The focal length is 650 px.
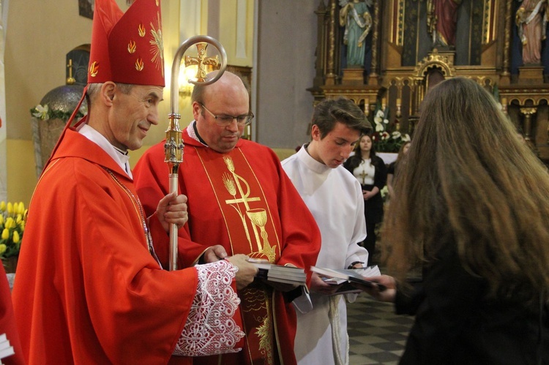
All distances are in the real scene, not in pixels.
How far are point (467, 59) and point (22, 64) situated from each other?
849 cm

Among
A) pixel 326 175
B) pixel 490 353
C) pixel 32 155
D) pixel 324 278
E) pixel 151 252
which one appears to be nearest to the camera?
pixel 490 353

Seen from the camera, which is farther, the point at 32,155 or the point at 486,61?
the point at 486,61

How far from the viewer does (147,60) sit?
7.43 ft

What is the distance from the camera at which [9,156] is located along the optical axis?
5754mm

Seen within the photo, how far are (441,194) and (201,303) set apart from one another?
860mm

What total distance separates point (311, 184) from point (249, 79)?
7.96 metres

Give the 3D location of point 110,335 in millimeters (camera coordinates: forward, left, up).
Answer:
(1906, 481, -450)

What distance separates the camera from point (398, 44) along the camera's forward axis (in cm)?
1208

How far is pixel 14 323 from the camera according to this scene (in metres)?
1.63

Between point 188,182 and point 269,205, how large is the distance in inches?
14.8

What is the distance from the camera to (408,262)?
5.76 ft

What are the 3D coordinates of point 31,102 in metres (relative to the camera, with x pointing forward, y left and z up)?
(6.08, 2.28, 0.75)

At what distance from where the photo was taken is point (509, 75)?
11445 mm

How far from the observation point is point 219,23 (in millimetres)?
10148

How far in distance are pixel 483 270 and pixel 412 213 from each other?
0.81ft

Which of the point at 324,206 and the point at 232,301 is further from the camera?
the point at 324,206

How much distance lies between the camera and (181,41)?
8.84m

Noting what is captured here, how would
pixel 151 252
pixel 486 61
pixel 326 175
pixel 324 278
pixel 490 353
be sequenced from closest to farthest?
pixel 490 353, pixel 151 252, pixel 324 278, pixel 326 175, pixel 486 61

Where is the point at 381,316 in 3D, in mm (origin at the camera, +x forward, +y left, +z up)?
(6711, -1103, -1387)

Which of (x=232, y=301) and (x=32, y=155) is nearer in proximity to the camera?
(x=232, y=301)

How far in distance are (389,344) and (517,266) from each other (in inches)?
166

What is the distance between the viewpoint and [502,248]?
1.60 metres
